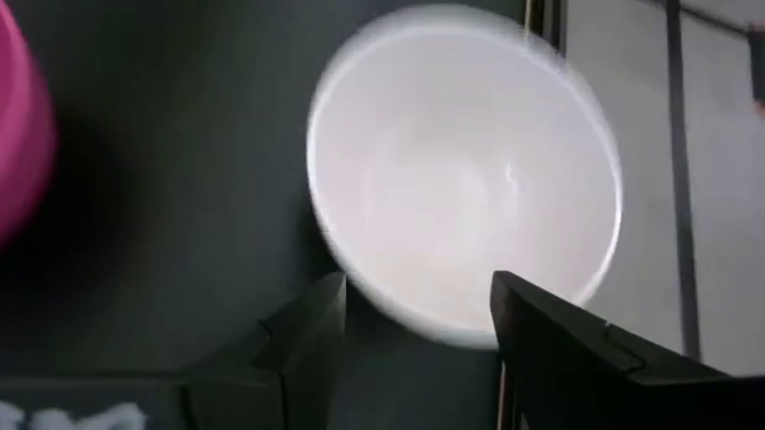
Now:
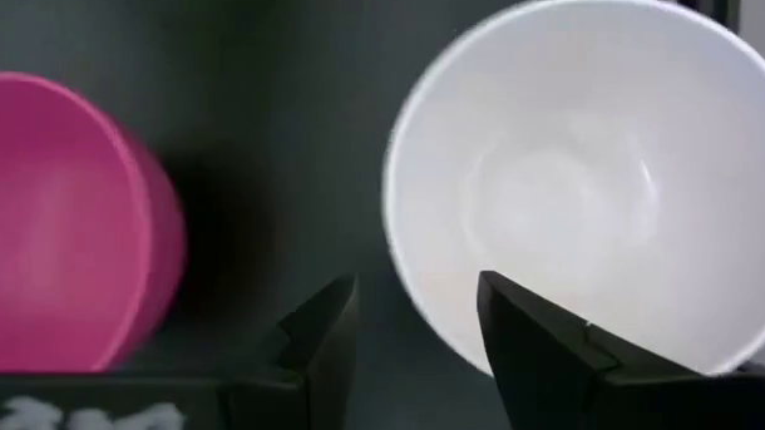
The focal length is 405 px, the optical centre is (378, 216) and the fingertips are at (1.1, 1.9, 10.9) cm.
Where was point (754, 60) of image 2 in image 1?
[584, 112]
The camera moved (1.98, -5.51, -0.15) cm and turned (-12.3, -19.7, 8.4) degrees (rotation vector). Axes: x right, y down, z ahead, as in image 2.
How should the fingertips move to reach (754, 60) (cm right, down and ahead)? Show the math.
Same point in image 1: (584, 112)
Lens distortion: small
With the camera's turn undone = (584, 112) rotated by (12.3, 19.7, -8.4) degrees = (813, -96)
Disparity in y = -96 - 60 = -156 px
Pixels from centre = -96 - 216 = -312 px
Depth = (focal length * move down - pixels from centre * move ahead) / disparity = (405 * (-5.51) - (-312) * (-0.15)) / (-156) = (-2231.55 - 46.8) / (-156) = -2278.35 / (-156) = 14.6 cm
Right of the camera ≈ 13.7 cm
Down from the camera ≈ -5.7 cm
Offset = (right, down, depth) - fingertips = (13.7, -5.7, 14.6) - (1.1, 1.9, 10.9) = (12.6, -7.6, 3.7) cm
Would closing now pinch that exact spot? no
